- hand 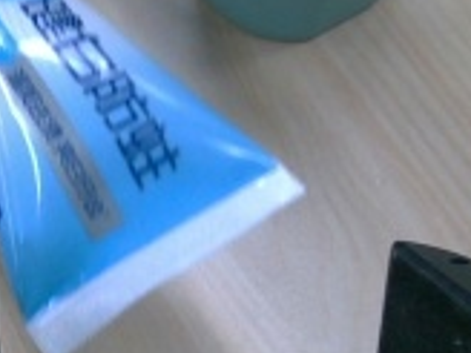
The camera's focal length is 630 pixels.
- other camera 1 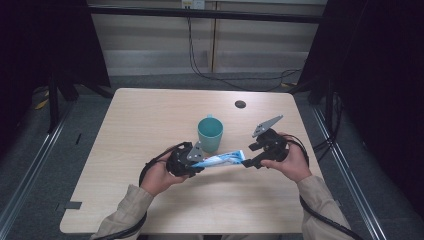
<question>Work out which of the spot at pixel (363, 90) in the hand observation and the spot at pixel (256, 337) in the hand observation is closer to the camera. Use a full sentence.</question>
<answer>Comparing the spot at pixel (363, 90) in the hand observation with the spot at pixel (256, 337) in the hand observation, the nearer to the camera is the spot at pixel (256, 337) in the hand observation.</answer>
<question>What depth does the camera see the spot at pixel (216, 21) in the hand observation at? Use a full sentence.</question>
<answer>The spot at pixel (216, 21) in the hand observation is at a depth of 23.6 centimetres.</answer>
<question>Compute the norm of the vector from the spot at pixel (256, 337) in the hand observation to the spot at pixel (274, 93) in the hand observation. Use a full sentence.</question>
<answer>The vector from the spot at pixel (256, 337) in the hand observation to the spot at pixel (274, 93) in the hand observation has a length of 8.6 centimetres.</answer>
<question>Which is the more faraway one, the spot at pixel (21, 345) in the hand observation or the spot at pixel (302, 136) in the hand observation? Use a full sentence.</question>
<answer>Of the spot at pixel (21, 345) in the hand observation and the spot at pixel (302, 136) in the hand observation, the more remote from the camera is the spot at pixel (302, 136) in the hand observation.</answer>
